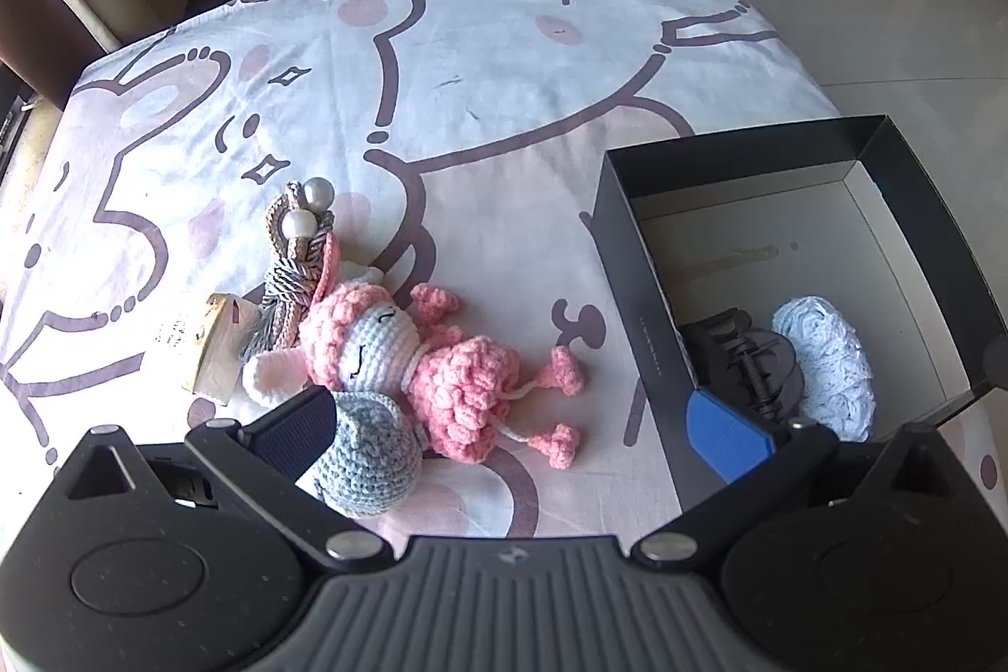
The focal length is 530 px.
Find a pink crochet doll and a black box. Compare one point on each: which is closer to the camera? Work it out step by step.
Pink crochet doll: at (360, 339), depth: about 22.2 cm
Black box: at (760, 217), depth: about 30.3 cm
Comparison: 22.2 < 30.3
Closer: pink crochet doll
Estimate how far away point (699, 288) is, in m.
0.281
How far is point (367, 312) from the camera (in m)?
0.230
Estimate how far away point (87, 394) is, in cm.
26.1
